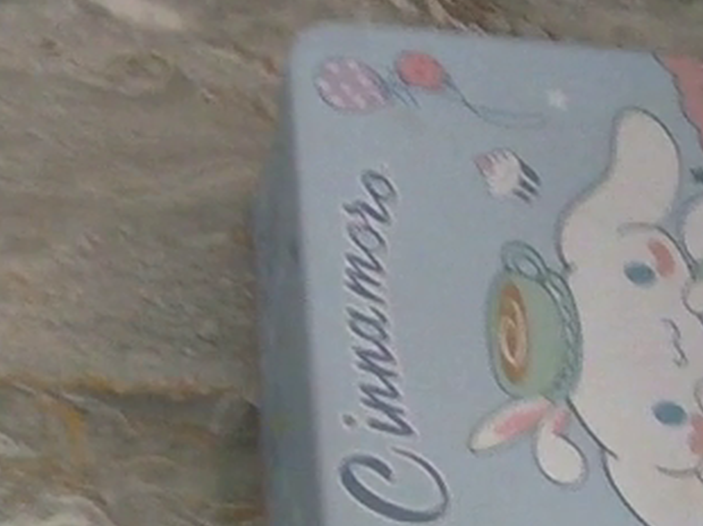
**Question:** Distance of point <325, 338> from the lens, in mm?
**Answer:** Close to 189 mm.

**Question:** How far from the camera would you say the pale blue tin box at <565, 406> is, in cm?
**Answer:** Close to 19.6 cm.

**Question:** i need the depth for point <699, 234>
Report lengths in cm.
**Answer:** Maybe 22.8 cm.

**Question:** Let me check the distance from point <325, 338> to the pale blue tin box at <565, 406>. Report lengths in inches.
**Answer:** My estimate is 2.2 in.

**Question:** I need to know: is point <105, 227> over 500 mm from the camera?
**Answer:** No

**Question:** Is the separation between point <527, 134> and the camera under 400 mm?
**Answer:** Yes

